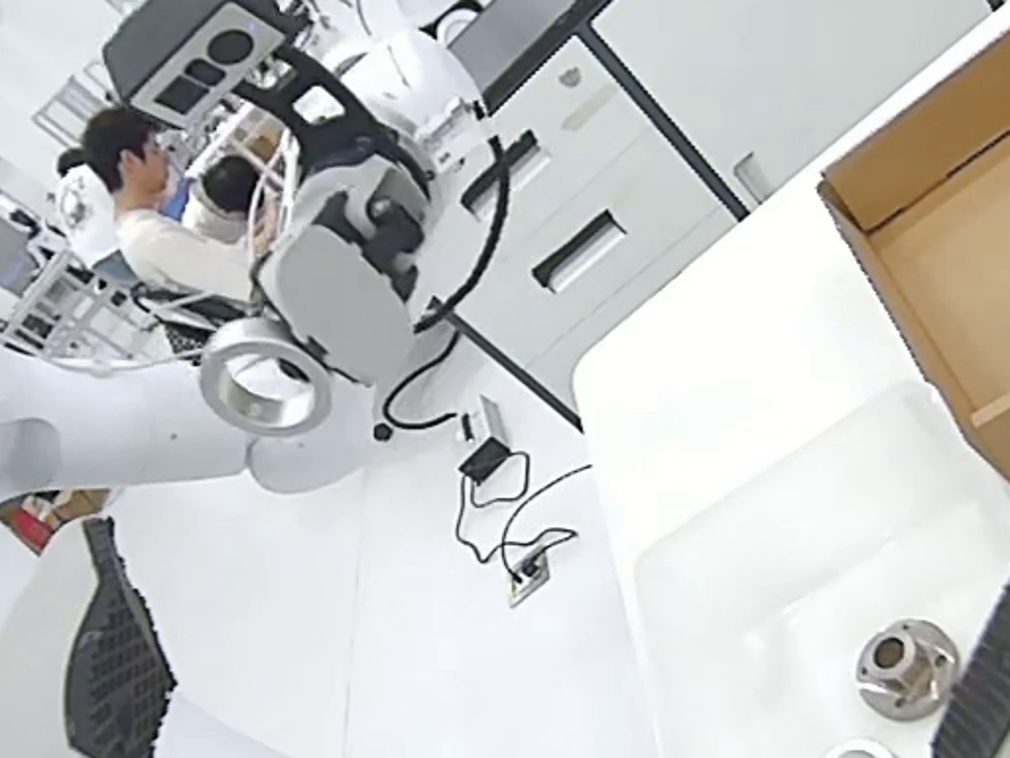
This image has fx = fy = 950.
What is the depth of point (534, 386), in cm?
119.8
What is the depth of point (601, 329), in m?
1.157
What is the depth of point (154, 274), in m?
2.222
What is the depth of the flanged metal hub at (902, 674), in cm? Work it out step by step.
True span ~ 5.5 cm
Opposite edges: (877, 714), (934, 627)
Span in the image = sqrt((934 - 877)**2 + (714 - 627)**2) = 104 px
Distance from the camera = focal length * true span / span in the image = 950 * 5.5 / 104 = 50.2 cm
